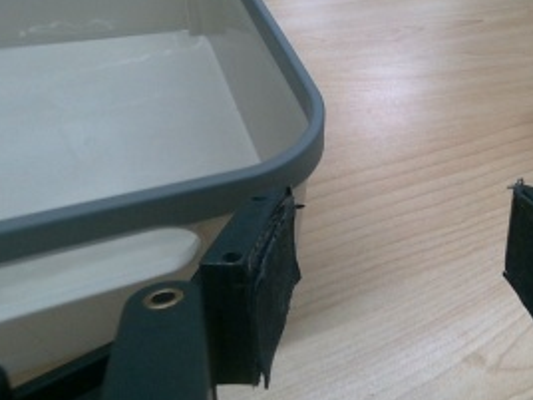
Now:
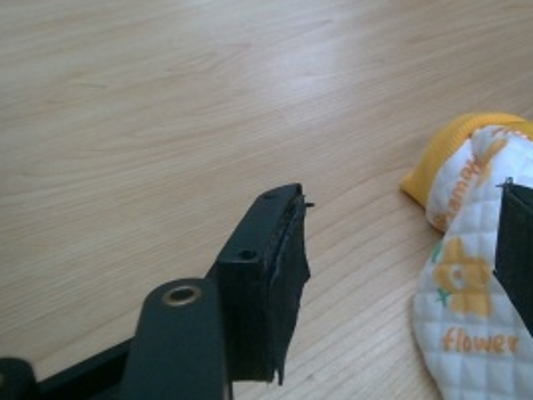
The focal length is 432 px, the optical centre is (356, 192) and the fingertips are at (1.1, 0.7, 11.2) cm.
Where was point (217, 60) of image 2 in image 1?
[401, 34]
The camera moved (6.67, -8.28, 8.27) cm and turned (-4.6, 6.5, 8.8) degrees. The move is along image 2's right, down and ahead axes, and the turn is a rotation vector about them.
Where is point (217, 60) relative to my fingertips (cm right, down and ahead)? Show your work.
In image 1: (401, 34)
Lens distortion: small
Without the rotation = (401, 34) rotated by (4.6, -6.5, -8.8) degrees = (325, -8)
Disparity in x = 325 - 217 = 108 px
Pixels from centre = 325 - 356 = -31 px
Depth = (focal length · move right - pixels from centre · move ahead) / disparity = (432 · 6.67 - (-31) · 8.27) / 108 = (2881.44 - (-256.37)) / 108 = 3137.81 / 108 = 29.1 cm
Right of the camera = (x - centre x) · depth / focal length = (217 - 356) · 29.1 / 432 = -9.4 cm
Down from the camera = (y - centre y) · depth / focal length = (60 - 192) · 29.1 / 432 = -8.9 cm
Offset = (right, down, depth) - fingertips = (-9.4, -8.9, 29.1) - (1.1, 0.7, 11.2) = (-10.5, -9.6, 17.9) cm
Between the fingers? no
